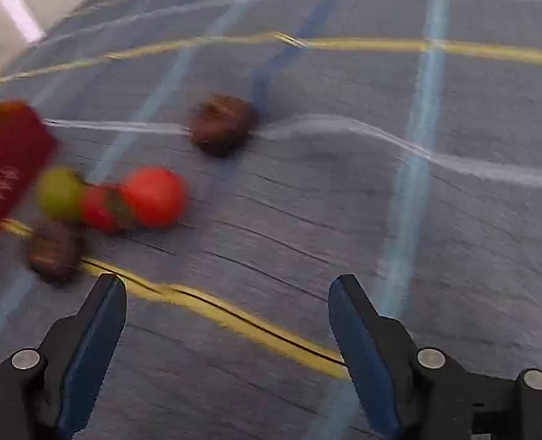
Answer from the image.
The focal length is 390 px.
Now determine: pixel (525, 67) or pixel (355, 357), which is farther from the camera?
=> pixel (525, 67)
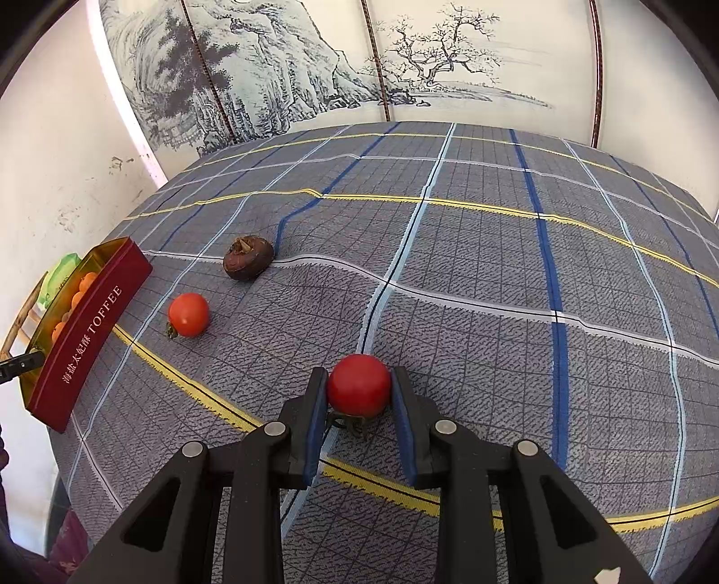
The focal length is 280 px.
Now determine: the red tomato at (358, 385) or the dark brown fruit at (248, 257), which is farther from the camera?
=> the dark brown fruit
